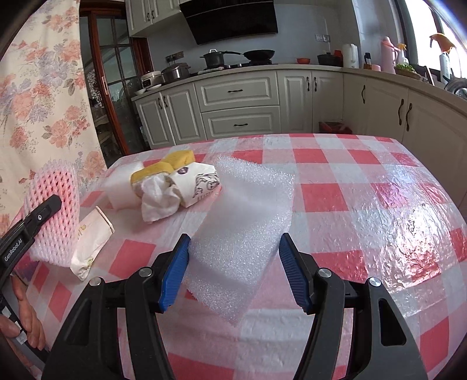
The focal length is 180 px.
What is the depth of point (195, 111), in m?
1.58
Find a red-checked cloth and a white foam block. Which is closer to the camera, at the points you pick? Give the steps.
Red-checked cloth: at (372, 212), depth ≈ 17.6 cm
White foam block: at (234, 245), depth ≈ 10.5 cm
Comparison: 10.5 < 17.6
Closer to the camera: white foam block
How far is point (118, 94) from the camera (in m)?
1.54
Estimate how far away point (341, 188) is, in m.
0.22
